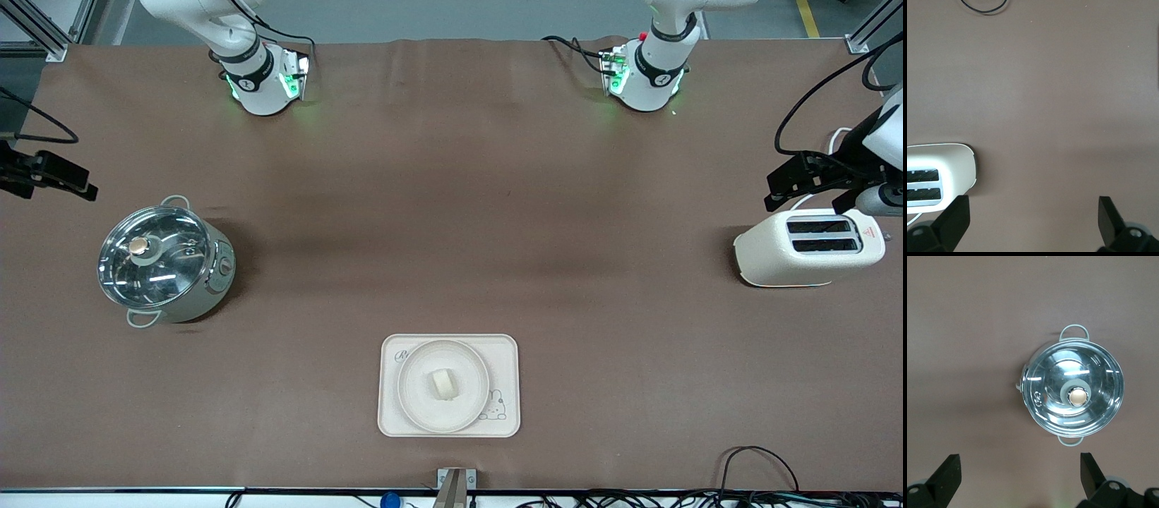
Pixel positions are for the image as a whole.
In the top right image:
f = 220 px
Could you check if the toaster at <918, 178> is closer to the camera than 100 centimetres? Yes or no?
yes
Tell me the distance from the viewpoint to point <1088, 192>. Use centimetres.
about 63.1 centimetres
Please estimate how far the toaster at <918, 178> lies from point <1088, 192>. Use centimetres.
about 44.7 centimetres
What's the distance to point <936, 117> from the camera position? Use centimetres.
about 63.8 centimetres
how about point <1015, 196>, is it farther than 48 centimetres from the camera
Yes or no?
yes
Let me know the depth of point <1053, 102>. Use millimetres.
about 616 millimetres
